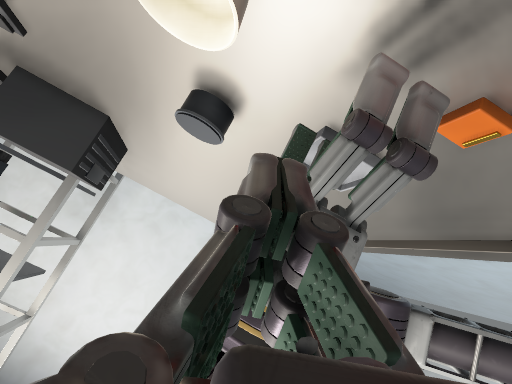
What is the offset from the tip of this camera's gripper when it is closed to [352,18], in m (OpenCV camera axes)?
(0.071, -0.149, 0.107)

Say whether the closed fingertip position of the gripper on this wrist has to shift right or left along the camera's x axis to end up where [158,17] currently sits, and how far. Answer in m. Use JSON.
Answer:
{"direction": "left", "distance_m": 0.087}

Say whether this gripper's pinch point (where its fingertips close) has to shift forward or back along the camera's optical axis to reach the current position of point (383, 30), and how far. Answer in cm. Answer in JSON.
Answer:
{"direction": "forward", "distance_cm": 10.4}

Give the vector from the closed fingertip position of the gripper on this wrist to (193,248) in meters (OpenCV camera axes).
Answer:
(-1.103, 0.980, 5.335)

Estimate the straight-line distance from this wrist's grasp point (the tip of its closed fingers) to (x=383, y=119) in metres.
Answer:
0.09

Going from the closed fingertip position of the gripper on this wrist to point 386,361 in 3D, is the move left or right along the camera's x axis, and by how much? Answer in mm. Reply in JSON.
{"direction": "right", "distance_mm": 21}

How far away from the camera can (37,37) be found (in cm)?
57.6

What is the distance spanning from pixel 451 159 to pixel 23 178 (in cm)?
610.8

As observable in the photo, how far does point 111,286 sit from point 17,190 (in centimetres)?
213.0

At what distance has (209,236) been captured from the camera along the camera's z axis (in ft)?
18.27

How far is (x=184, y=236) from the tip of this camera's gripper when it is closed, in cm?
552.9

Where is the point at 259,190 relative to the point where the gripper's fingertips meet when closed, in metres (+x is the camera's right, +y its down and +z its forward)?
(-0.003, -0.014, -0.030)

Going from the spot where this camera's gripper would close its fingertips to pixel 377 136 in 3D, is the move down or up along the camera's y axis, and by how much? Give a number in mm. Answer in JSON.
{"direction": "up", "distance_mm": 41}

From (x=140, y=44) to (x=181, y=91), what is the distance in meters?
0.09

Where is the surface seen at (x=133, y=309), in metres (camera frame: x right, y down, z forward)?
(-2.007, 1.925, 5.100)

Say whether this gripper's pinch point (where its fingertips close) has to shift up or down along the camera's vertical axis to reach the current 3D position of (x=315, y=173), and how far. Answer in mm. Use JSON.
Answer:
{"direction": "up", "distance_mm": 24}

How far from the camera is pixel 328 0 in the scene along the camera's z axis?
238 millimetres

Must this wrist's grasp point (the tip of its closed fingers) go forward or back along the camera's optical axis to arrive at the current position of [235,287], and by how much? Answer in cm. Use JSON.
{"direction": "back", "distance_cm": 5.3}

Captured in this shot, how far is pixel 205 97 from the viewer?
1.452 ft

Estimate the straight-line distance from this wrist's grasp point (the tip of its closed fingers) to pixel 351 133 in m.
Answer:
0.07
